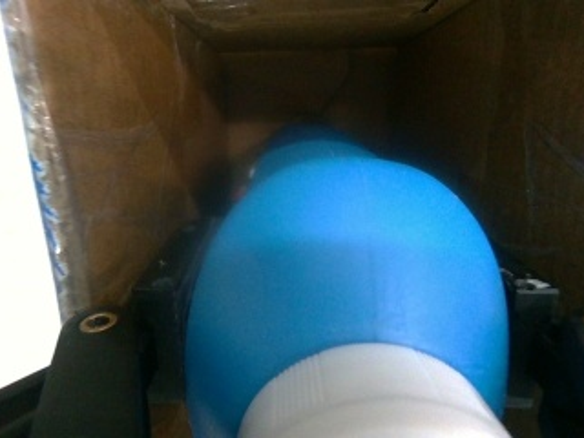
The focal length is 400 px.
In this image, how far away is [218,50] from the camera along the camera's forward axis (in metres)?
0.19

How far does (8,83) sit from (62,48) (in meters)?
0.20

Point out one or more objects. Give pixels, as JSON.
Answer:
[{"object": "blue bottle", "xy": [342, 283]}]

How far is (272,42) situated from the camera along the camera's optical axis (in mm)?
184

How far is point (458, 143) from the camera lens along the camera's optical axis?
0.14 metres

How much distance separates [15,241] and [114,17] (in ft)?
0.73

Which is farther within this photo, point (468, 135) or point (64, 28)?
point (468, 135)

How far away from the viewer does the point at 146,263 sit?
80 mm

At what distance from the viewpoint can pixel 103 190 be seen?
0.08m

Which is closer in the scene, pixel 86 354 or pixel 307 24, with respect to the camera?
pixel 86 354

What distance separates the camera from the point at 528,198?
0.328 ft

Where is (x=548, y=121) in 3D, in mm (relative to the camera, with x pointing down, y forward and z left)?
(-22, 91, -59)

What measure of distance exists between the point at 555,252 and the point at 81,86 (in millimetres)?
92

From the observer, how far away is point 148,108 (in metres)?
0.10

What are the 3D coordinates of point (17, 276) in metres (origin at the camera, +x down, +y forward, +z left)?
(0.038, 0.254, 0.180)

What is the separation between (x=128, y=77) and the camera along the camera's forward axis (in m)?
0.09

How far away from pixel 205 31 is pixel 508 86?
0.11 meters

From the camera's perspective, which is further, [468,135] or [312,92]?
[312,92]
